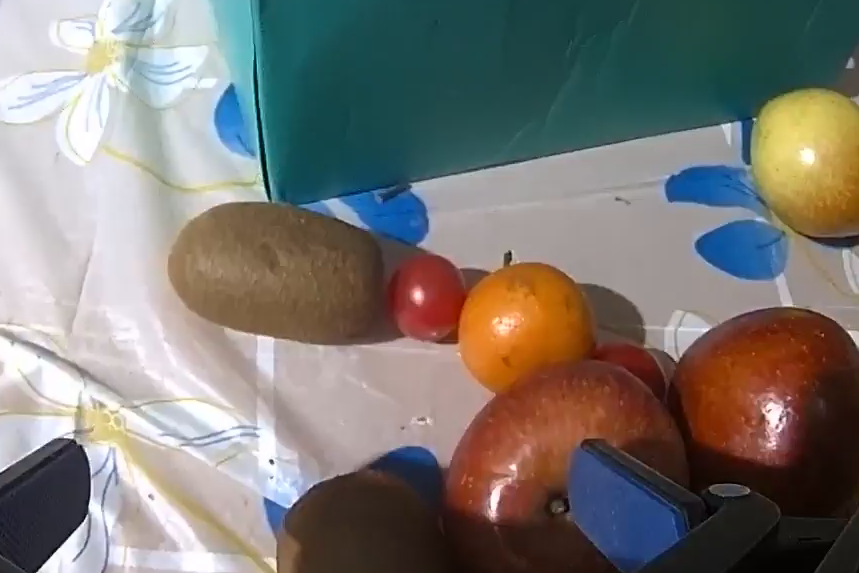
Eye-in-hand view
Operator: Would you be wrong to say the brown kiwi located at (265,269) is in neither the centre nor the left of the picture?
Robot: Yes
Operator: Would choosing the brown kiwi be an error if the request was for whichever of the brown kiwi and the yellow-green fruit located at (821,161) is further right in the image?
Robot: Yes
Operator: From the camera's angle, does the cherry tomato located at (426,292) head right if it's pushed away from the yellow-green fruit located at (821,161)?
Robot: No
